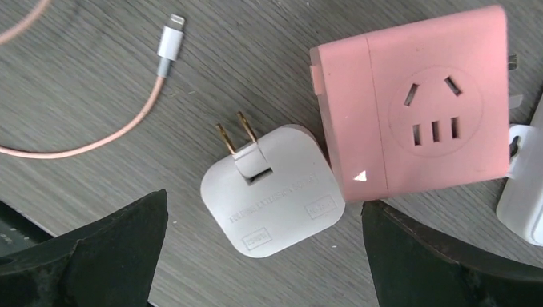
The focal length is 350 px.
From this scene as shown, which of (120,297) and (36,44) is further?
(36,44)

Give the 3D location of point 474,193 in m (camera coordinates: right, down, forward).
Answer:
(0.109, 0.022, 0.185)

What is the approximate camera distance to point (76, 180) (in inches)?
7.71

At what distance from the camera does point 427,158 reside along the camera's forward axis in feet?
0.396

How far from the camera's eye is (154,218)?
134 mm

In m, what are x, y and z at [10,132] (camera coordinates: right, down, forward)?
(-0.144, -0.012, 0.190)

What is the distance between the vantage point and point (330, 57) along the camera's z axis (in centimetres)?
11.4

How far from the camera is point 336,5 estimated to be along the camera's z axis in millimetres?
164

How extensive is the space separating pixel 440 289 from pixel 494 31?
82 millimetres

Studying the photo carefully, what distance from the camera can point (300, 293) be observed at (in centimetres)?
20.9

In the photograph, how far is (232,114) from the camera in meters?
0.181

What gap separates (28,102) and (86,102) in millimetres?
33

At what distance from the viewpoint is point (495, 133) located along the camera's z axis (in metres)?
0.117

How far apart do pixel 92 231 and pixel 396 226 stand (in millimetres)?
91

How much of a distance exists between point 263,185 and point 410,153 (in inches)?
2.99

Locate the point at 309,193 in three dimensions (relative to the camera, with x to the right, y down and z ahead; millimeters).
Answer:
(19, 20, 173)

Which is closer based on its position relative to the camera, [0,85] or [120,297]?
[120,297]

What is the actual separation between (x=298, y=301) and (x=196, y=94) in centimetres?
13.7

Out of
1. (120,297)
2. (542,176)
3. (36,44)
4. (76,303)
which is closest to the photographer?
(76,303)

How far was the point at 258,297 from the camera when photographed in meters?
0.211

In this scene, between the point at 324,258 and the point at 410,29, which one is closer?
the point at 410,29

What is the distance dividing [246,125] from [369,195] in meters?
0.075

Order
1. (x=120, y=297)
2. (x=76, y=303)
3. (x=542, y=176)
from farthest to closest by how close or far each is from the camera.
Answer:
1. (x=542, y=176)
2. (x=120, y=297)
3. (x=76, y=303)
